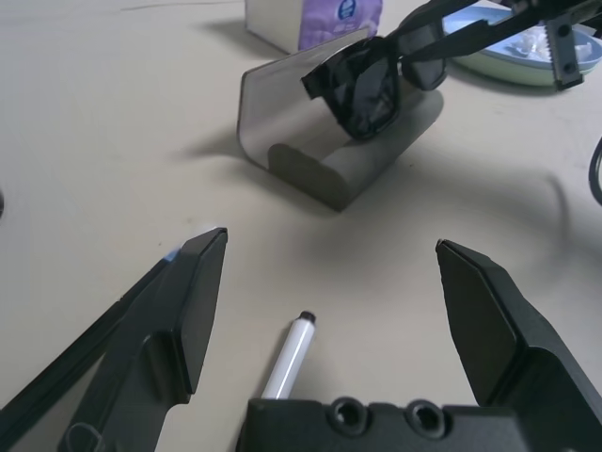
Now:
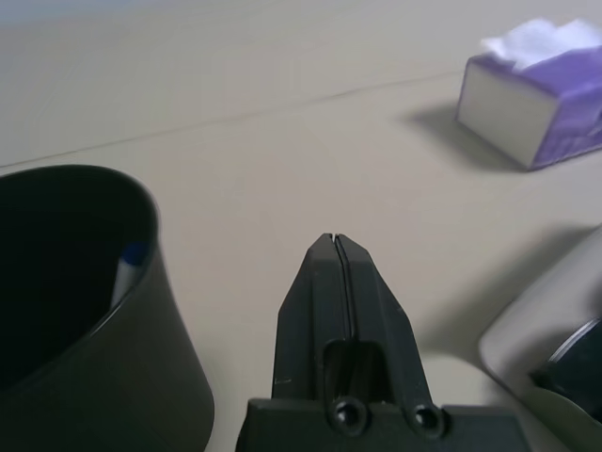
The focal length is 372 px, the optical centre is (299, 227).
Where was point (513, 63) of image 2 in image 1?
out of view
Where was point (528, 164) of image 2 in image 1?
[295, 53]
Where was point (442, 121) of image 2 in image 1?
[235, 29]
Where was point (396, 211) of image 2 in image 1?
[188, 82]
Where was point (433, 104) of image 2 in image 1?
[228, 19]
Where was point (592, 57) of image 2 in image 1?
out of view
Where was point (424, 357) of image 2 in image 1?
[202, 158]
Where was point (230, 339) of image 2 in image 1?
[26, 164]
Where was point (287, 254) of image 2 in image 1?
[85, 110]
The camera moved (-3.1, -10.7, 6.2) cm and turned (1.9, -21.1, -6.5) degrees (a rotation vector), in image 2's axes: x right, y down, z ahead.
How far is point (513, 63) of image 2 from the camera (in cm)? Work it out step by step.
Match in image 1: out of view, so can't triangulate
Depth ≈ 28.8 cm
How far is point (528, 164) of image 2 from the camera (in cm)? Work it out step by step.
Match in image 1: (295, 53)
Lens distortion: small
With the camera's turn undone = (295, 53) rotated by (-1.9, 21.1, 6.5) degrees = (458, 64)
Disparity in y = 64 - 164 = -100 px
Pixels from centre = 64 - 227 = -163 px
Depth = (focal length · move down - pixels from centre · move ahead) / disparity = (372 · (-10.7) - (-163) · 6.2) / (-100) = (-3980.4 - (-1010.6)) / (-100) = -2969.8 / (-100) = 29.7 cm
